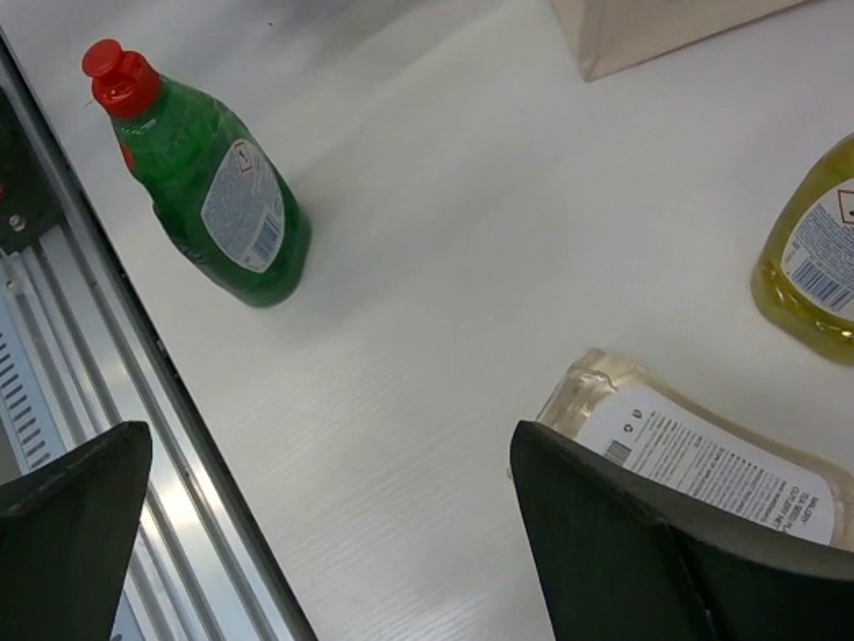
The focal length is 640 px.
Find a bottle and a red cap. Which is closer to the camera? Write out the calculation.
Bottle: at (228, 212), depth ≈ 36.7 cm
Red cap: at (127, 86), depth ≈ 29.1 cm
Depths: 29.1 < 36.7
Closer: red cap
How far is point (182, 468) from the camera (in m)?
0.440
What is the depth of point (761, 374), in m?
0.354
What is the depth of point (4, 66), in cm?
62.7
